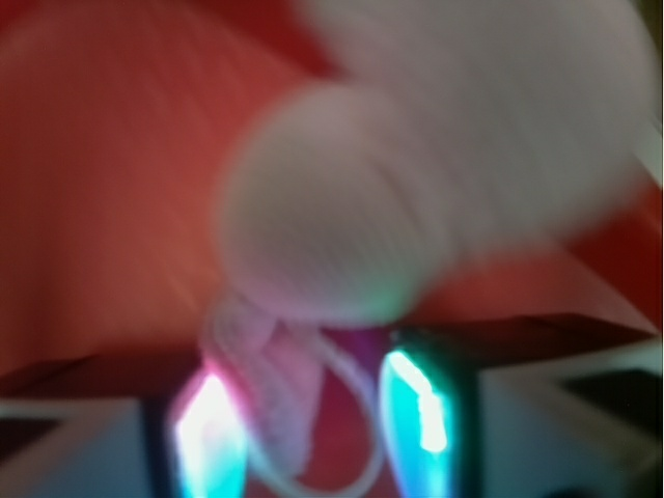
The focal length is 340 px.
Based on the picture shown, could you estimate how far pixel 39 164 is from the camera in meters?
0.068

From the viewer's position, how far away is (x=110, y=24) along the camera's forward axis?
71mm

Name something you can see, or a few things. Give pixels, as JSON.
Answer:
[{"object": "pink bunny", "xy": [415, 176]}]

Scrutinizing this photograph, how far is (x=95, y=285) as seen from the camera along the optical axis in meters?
0.069

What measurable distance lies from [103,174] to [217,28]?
0.041 m

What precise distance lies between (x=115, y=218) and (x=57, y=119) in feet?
0.083

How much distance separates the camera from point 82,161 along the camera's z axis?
0.227 feet

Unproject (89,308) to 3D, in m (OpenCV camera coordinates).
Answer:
(-0.047, 0.011, 0.068)

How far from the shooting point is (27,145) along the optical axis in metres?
0.067

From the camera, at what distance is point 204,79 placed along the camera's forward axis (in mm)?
74

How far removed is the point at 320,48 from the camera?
0.076 metres

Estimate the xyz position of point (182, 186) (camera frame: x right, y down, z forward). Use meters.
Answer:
(-0.028, -0.014, 0.072)

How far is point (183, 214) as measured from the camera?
0.072 m

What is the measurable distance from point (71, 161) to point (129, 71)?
0.91 inches

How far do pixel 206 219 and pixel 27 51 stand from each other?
5.7 centimetres
